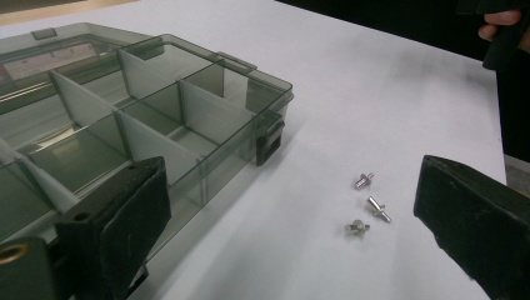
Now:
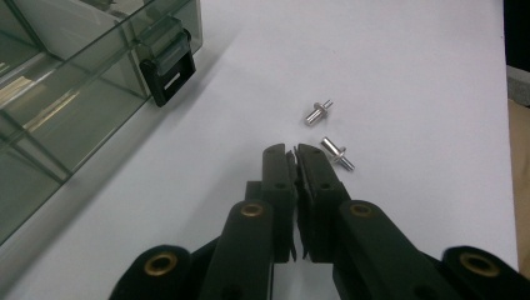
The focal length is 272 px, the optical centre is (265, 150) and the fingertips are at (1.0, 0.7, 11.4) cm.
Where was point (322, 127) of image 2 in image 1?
[367, 190]
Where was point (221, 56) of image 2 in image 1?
[294, 137]
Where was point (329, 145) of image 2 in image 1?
[373, 202]
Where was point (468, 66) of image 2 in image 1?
[473, 159]
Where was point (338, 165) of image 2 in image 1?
[378, 217]
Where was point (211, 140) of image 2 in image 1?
[292, 192]
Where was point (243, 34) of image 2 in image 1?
[307, 123]
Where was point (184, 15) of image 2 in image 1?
[282, 112]
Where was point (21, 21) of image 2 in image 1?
[180, 108]
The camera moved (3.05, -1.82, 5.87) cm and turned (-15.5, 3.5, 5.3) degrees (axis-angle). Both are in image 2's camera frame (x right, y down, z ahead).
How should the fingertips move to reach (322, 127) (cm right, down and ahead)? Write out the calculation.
Same point in image 1: (367, 190)
Lens distortion: small
With the camera's turn undone = (367, 190) rotated by (15.5, -3.5, -5.3) degrees = (348, 107)
Disparity in x = 348 - 322 = 26 px
Pixels from centre = 348 - 265 = 83 px
Depth = (focal length * move right - pixels from centre * move ahead) / disparity = (272 * 3.05 - 83 * 5.87) / 26 = (829.6 - 487.21) / 26 = 342.39 / 26 = 13.2 cm
Right of the camera = (x - centre x) * depth / focal length = (322 - 265) * 13.2 / 272 = 2.8 cm
Down from the camera = (y - centre y) * depth / focal length = (127 - 150) * 13.2 / 272 = -1.1 cm
Offset = (right, down, depth) - fingertips = (2.8, -1.1, 13.2) - (1.0, 0.7, 11.4) = (1.8, -1.8, 1.8) cm
Would closing now pinch that exact spot? no
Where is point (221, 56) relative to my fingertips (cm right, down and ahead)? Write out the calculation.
Same point in image 1: (294, 137)
Lens distortion: small
With the camera's turn undone = (294, 137) rotated by (15.5, -3.5, -5.3) degrees = (273, 59)
Disparity in x = 273 - 221 = 52 px
Pixels from centre = 273 - 265 = 8 px
Depth = (focal length * move right - pixels from centre * move ahead) / disparity = (272 * 3.05 - 8 * 5.87) / 52 = (829.6 - 46.96) / 52 = 782.64 / 52 = 15.1 cm
Right of the camera = (x - centre x) * depth / focal length = (221 - 265) * 15.1 / 272 = -2.4 cm
Down from the camera = (y - centre y) * depth / focal length = (56 - 150) * 15.1 / 272 = -5.2 cm
Offset = (right, down, depth) - fingertips = (-2.4, -5.2, 15.1) - (1.0, 0.7, 11.4) = (-3.4, -5.9, 3.7) cm
Would closing now pinch that exact spot? no
